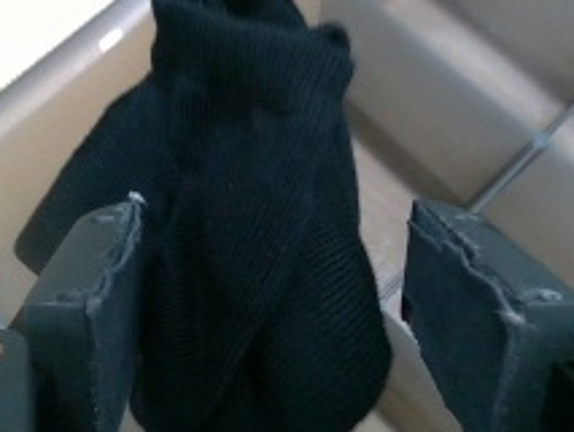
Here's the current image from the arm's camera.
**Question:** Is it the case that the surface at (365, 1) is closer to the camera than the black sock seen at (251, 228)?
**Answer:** no

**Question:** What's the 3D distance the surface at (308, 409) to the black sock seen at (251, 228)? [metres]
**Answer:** Straight line: 0.029 metres.

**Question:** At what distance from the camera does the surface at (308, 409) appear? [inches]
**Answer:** The depth is 3.5 inches.

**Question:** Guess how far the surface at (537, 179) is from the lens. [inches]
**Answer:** 6.4 inches or so.

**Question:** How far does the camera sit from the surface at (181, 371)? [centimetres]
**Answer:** About 9.0 centimetres.

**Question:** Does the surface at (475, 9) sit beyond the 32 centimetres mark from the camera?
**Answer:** no

